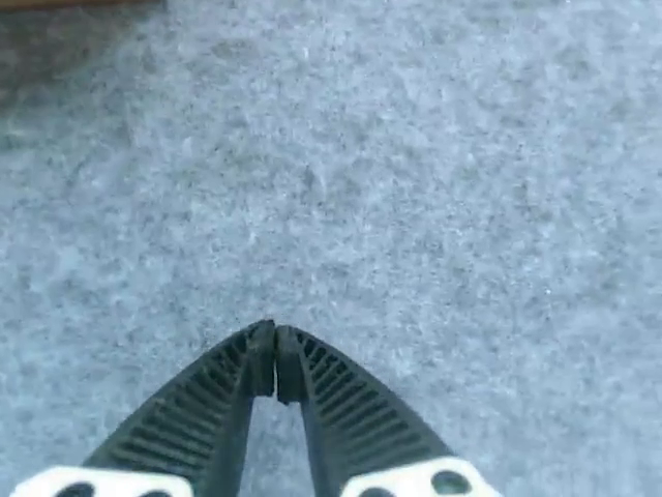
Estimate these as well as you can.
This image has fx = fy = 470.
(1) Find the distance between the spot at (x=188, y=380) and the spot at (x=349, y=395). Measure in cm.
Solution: 3.5
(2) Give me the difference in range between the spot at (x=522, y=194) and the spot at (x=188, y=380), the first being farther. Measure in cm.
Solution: 4.2
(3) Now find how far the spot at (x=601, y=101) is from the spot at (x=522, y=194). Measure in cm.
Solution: 3.9
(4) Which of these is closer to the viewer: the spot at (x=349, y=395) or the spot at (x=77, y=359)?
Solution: spot at (x=349, y=395)
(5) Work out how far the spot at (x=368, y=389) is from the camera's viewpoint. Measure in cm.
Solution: 9.9
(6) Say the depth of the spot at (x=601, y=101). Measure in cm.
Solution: 14.6
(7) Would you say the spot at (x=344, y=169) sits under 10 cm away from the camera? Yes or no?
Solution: No.
